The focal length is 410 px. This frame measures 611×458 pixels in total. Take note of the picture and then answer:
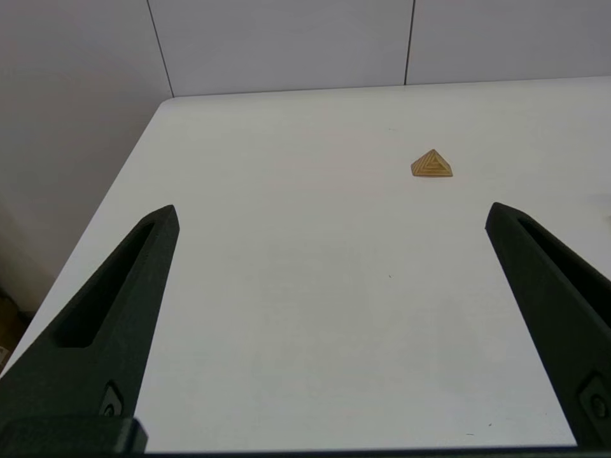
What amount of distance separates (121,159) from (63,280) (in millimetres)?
467

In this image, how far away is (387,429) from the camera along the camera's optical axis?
0.903 feet

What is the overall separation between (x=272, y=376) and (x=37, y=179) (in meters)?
0.769

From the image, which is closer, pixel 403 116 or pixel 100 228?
pixel 100 228

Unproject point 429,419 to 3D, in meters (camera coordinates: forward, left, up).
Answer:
(0.278, -0.085, -0.131)

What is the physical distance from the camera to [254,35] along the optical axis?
644 millimetres

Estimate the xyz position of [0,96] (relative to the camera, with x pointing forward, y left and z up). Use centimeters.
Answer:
(71.3, 52.9, 23.1)

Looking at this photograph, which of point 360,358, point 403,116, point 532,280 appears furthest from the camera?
point 403,116

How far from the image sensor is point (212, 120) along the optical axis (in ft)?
2.075

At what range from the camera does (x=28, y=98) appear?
71.4 cm

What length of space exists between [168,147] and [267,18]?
252 mm

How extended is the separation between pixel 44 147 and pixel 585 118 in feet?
3.031

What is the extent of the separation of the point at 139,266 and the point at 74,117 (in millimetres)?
780

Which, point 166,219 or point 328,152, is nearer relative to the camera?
point 166,219

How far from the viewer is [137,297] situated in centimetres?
8.6

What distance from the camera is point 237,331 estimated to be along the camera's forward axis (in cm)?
34.0

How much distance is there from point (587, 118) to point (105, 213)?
0.664m

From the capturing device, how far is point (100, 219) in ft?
1.500

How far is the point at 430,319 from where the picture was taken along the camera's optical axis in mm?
342

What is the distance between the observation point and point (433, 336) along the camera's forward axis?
1.074 feet

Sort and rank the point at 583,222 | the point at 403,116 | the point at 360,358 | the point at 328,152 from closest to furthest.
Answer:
the point at 360,358 → the point at 583,222 → the point at 328,152 → the point at 403,116

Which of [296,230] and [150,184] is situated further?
[150,184]

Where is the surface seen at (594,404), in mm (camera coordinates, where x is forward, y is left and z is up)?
(77, -55, -33)
